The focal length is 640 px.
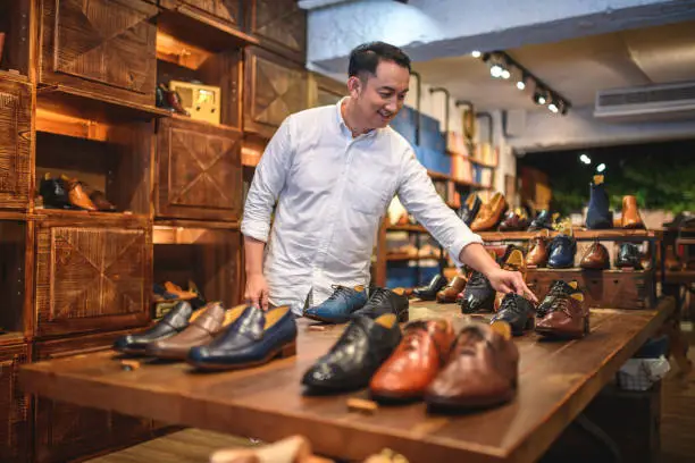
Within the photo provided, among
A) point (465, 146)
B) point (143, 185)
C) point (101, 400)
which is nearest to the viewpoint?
point (101, 400)

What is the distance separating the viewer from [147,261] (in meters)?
3.74

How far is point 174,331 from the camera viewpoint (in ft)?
5.10

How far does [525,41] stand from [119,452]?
3888 millimetres

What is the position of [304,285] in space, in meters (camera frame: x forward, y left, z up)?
(2.71, 0.18, -0.23)

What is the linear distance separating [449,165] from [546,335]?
6453mm

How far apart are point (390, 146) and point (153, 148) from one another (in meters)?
1.72

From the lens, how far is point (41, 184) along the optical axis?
11.2 ft

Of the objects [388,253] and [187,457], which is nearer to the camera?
[187,457]

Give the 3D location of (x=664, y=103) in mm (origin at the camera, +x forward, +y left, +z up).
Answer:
(7934, -3905, 1572)

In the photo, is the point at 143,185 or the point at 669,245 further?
the point at 669,245

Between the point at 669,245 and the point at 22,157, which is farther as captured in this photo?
the point at 669,245

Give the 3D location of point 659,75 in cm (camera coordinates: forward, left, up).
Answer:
(758, -366, 184)

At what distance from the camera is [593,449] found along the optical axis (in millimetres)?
2736

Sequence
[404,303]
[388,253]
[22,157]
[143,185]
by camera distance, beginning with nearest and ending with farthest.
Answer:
[404,303] → [22,157] → [143,185] → [388,253]

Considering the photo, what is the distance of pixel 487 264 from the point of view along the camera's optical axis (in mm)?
2217

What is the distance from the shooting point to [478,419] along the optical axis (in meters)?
1.06

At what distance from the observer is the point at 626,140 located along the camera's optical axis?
30.2ft

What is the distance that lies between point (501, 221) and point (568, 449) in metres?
1.72

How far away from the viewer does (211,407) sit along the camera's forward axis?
1147 millimetres

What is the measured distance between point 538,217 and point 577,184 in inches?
343

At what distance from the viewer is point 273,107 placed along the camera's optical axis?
475cm

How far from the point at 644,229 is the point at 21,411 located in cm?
340
